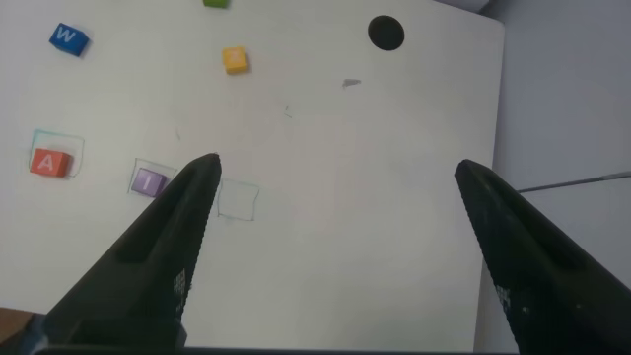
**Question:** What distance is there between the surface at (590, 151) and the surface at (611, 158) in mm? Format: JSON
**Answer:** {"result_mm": 26}

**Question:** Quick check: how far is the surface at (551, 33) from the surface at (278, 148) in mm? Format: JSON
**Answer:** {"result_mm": 412}

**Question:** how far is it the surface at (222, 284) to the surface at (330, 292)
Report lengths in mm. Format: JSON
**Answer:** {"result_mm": 141}

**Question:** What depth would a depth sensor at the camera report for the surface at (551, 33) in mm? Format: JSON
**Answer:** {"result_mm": 440}

